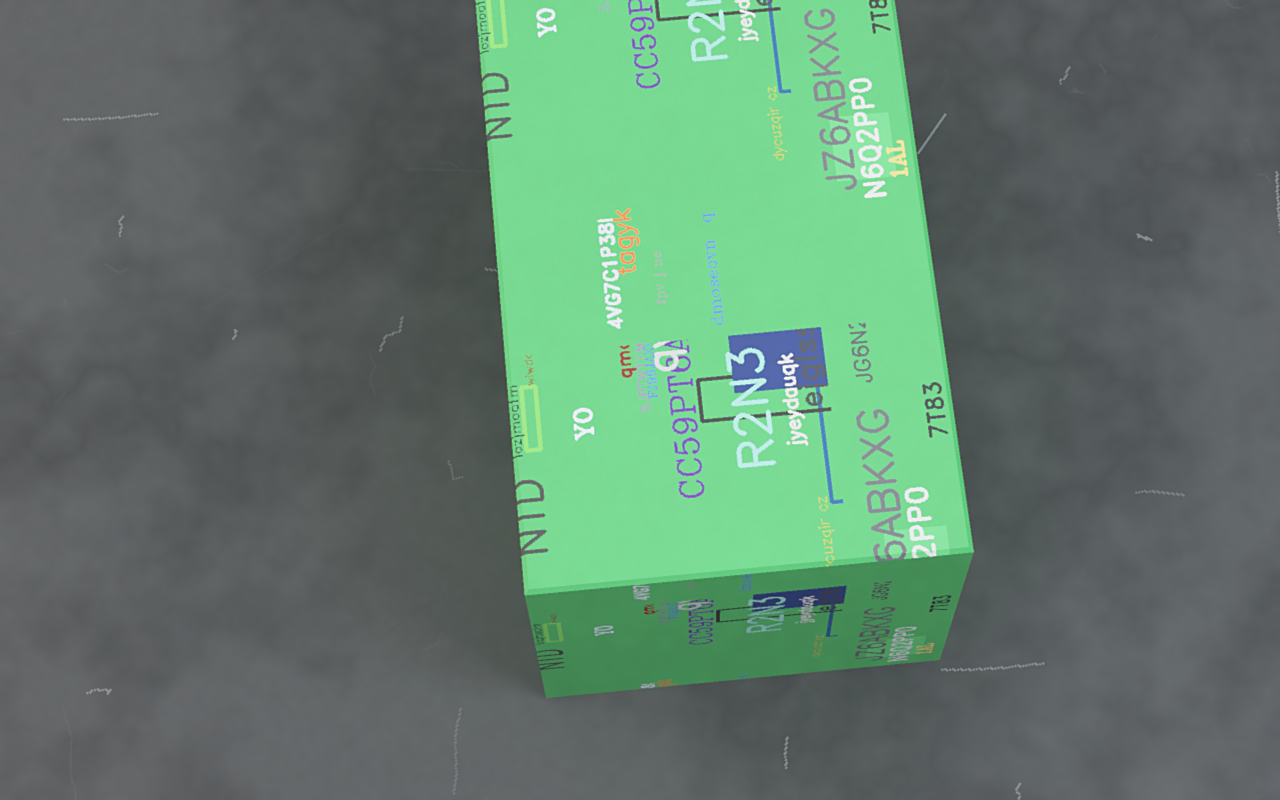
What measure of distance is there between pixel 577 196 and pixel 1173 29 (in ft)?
0.526

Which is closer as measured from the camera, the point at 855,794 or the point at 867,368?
the point at 867,368

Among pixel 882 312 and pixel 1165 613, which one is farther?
pixel 1165 613

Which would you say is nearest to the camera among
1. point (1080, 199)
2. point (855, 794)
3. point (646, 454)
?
point (646, 454)

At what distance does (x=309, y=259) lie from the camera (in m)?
0.572

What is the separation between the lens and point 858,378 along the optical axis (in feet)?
1.583

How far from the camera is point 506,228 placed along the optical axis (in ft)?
1.621

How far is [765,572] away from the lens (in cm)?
47.1

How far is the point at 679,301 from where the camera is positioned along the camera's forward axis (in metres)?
0.488

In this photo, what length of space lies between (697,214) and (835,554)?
68mm

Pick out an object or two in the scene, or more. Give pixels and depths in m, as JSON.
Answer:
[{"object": "box", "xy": [719, 340], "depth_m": 0.486}]

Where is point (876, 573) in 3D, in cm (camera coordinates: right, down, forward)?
(4.1, 3.0, 47.8)

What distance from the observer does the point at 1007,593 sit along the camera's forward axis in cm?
54.3

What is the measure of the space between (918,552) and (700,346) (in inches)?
2.10

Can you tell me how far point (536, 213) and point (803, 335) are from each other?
0.053 metres

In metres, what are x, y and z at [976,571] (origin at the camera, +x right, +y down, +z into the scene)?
(0.067, 0.034, 0.545)

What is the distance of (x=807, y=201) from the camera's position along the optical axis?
0.495 meters

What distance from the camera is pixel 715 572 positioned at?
18.53 inches
